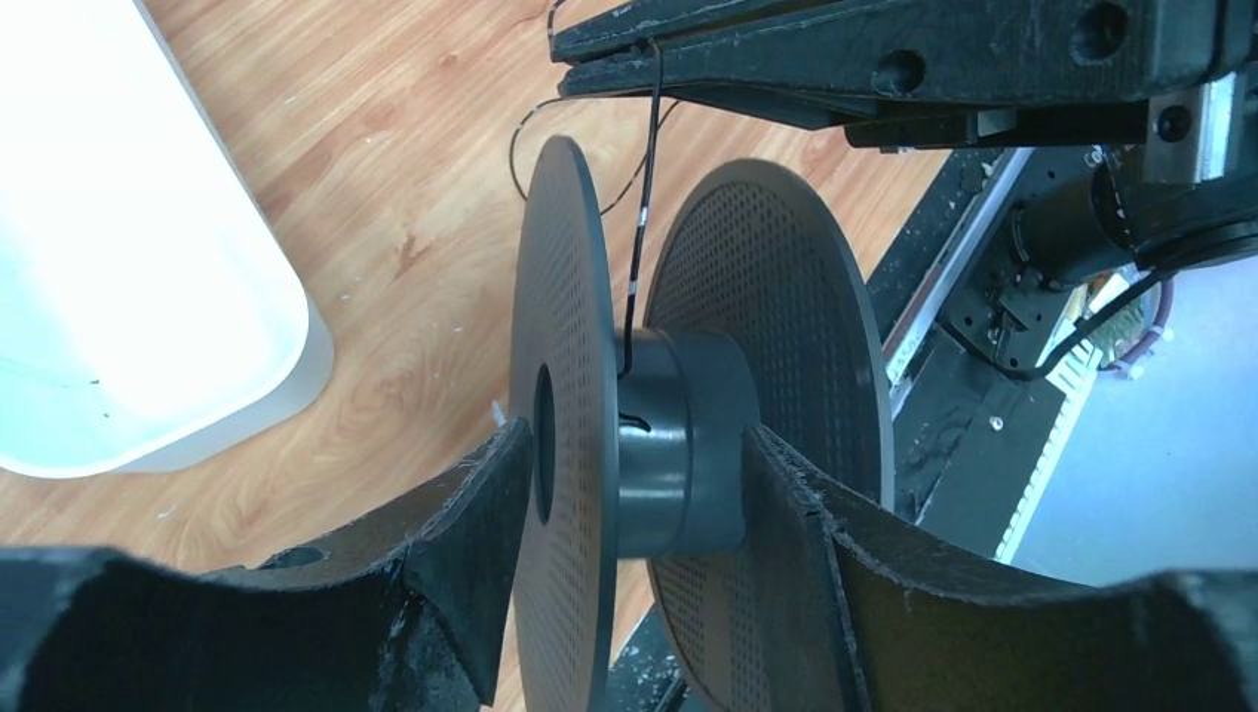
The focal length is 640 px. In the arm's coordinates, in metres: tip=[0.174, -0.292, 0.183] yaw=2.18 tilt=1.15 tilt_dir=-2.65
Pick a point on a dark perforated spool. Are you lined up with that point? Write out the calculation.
Dark perforated spool: at (757, 275)
Where the gripper would land if lowered straight down: (544, 481)
Error right in the picture ≈ 0.044 m
Error up in the picture ≈ 0.054 m
Picture right, in the arm's axes = (cos(yaw), sin(yaw)) = (cos(2.18), sin(2.18)) = (-0.572, 0.820)
Picture up, in the arm's axes = (-sin(yaw), cos(yaw)) = (-0.820, -0.572)
Move = error right × picture right + error up × picture up = 0.044 × (-0.572, 0.820) + 0.054 × (-0.820, -0.572) = (-0.069, 0.005) m
Goal = tip + move = (0.174, -0.292) + (-0.069, 0.005) = (0.105, -0.287) m
Distance to move = √((-0.069)² + 0.005²) = 0.069 m
Lined up (within 0.02 m)? 0.069 ≥ 0.02, so no
